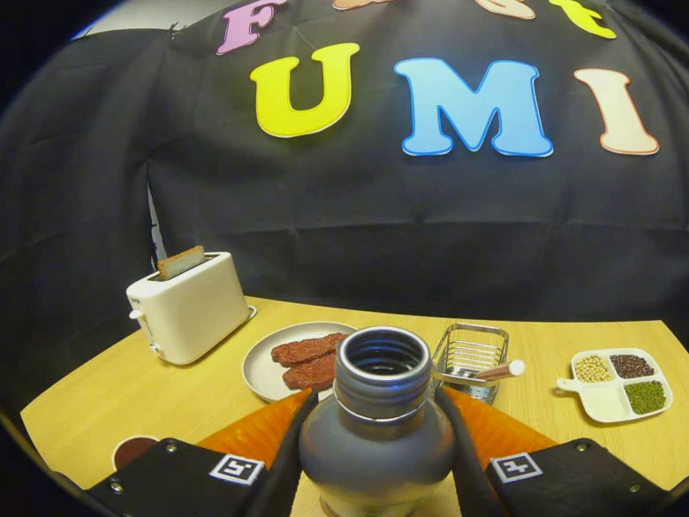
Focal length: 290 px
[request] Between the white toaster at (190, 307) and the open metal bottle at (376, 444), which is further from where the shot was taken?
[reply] The white toaster.
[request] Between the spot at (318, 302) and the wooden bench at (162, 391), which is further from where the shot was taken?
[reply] The spot at (318, 302).
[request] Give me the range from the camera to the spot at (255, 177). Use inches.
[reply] About 29 inches.
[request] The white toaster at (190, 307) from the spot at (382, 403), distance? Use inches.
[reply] About 20 inches.
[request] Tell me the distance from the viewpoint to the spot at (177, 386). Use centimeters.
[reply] About 40 centimeters.
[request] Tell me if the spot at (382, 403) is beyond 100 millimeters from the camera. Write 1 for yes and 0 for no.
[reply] 0
